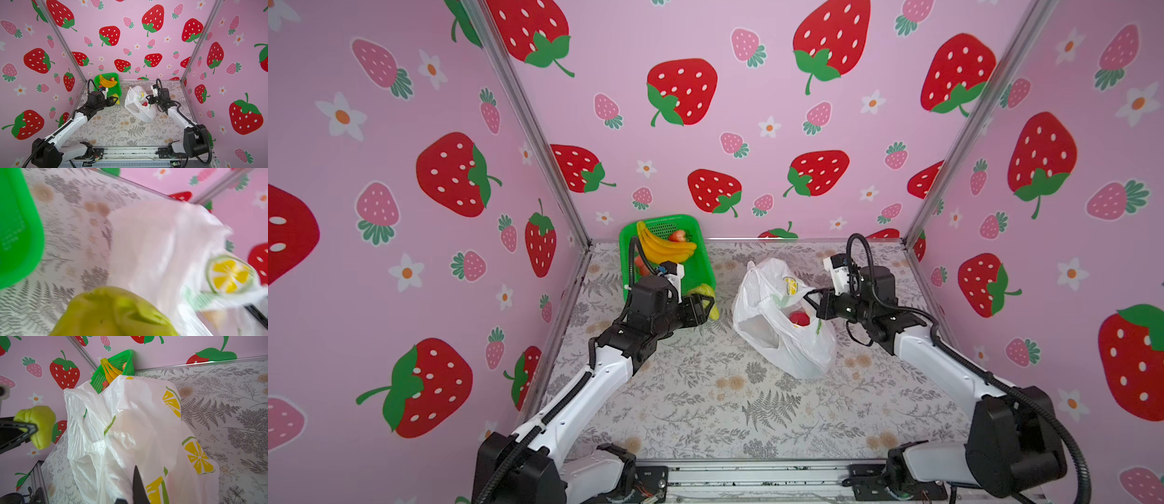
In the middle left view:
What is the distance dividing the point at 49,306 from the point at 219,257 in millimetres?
255

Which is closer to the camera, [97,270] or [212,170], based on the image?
[97,270]

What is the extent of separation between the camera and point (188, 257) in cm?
23.8

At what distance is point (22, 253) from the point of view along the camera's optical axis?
22.1 cm

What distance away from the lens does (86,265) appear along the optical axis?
1.207ft

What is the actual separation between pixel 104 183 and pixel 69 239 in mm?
212

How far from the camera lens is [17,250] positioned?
0.236 metres

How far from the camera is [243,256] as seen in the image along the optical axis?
0.744 meters

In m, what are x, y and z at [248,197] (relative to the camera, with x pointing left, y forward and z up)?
(-0.395, 0.754, 0.171)

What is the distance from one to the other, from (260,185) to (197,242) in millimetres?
624

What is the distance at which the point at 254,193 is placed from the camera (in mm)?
743

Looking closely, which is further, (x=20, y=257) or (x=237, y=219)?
(x=237, y=219)

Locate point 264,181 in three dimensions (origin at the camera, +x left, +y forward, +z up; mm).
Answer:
(-426, 727, 213)

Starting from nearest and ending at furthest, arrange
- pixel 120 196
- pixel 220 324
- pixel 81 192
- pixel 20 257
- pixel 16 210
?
pixel 20 257, pixel 16 210, pixel 220 324, pixel 81 192, pixel 120 196

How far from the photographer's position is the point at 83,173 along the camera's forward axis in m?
0.478

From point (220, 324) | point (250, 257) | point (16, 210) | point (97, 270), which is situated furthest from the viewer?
point (250, 257)

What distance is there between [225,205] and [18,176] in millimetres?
756

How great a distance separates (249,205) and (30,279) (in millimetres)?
755

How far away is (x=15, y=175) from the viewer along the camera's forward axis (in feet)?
0.781

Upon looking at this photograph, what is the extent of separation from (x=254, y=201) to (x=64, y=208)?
66.0 centimetres

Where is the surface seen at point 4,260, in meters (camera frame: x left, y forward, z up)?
(0.191, 0.257, -0.011)

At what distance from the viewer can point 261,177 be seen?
28.87 inches

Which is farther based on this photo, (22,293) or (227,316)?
(227,316)
